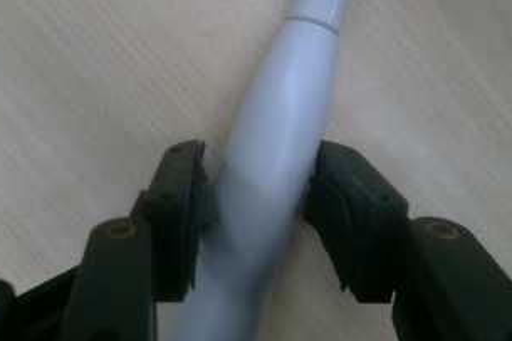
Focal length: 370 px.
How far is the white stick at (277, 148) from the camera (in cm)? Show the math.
Actual size ≈ 2.0 cm
Edge pixels: (232, 134), (312, 159)
Apparent size = √((312 − 232)² + (159 − 134)²) = 84 px
Distance from the camera = focal length × actual size ÷ apparent size = 370 × 2.0 ÷ 84 = 8.8 cm
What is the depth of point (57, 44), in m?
0.116
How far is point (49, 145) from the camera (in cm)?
11.7
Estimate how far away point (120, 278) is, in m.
0.055
